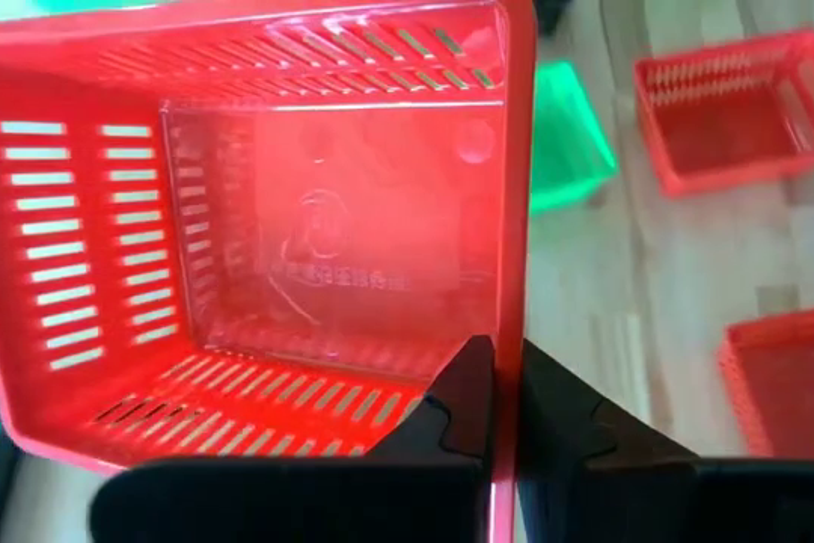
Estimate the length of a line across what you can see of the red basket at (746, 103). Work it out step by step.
True size ~ 12.0 cm
Opposite edges: (739, 41), (765, 179)
Size in pixels = sqrt((765 - 739)**2 + (179 - 41)**2) = 140 px
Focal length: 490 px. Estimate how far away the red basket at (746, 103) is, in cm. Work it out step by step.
Depth = focal length * true size / size in pixels = 490 * 12.0 / 140 = 42.0 cm
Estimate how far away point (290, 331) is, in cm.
19.6
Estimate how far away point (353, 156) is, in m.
0.17
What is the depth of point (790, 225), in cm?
40.8
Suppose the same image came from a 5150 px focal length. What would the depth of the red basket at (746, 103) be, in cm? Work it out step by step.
Depth = focal length * true size / size in pixels = 5150 * 12.0 / 140 = 441.4 cm
